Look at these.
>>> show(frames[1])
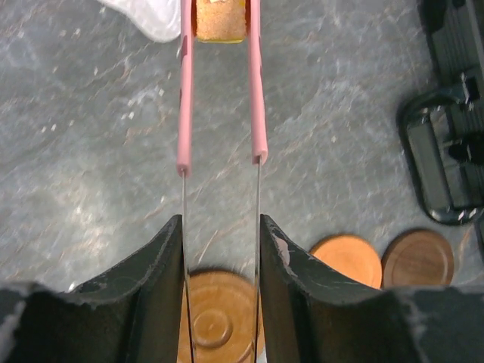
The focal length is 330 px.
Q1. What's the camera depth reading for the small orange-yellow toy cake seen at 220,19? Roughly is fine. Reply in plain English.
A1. Roughly 157 millimetres from the viewpoint.

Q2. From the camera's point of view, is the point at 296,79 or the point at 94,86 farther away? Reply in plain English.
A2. The point at 296,79 is more distant.

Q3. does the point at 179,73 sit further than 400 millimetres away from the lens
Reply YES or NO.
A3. NO.

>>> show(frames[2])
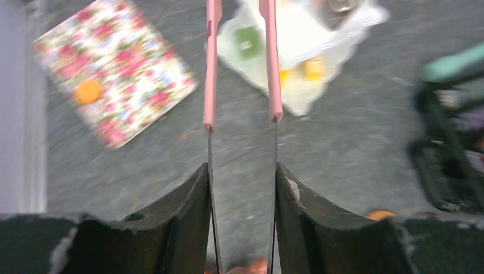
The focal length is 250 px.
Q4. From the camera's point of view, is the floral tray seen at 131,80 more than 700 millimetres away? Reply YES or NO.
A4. NO.

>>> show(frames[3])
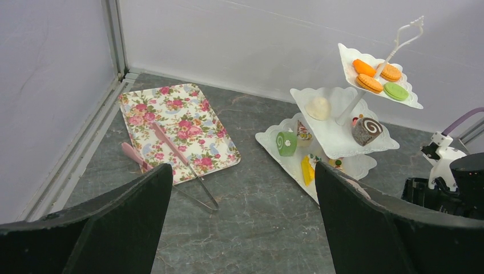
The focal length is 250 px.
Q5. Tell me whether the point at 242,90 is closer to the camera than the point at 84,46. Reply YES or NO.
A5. NO.

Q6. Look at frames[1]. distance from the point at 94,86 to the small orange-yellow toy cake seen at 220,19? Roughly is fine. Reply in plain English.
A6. Best guess: 146 millimetres.

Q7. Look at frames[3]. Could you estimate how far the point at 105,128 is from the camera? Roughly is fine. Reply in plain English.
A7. I'd estimate 561 millimetres.

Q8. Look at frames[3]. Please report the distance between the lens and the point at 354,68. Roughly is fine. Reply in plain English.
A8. 462 millimetres from the camera.

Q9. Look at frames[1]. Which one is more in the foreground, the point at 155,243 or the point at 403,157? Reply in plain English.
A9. The point at 155,243 sits closer.

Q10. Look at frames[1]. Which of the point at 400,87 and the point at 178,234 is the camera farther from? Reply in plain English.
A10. The point at 400,87 is farther.

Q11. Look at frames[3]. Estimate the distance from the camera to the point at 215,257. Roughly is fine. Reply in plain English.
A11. Roughly 433 millimetres.

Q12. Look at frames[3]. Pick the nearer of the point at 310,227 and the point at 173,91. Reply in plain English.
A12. Looks like the point at 310,227.

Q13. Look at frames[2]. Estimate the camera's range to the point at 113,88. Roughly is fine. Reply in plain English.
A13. Around 497 millimetres.

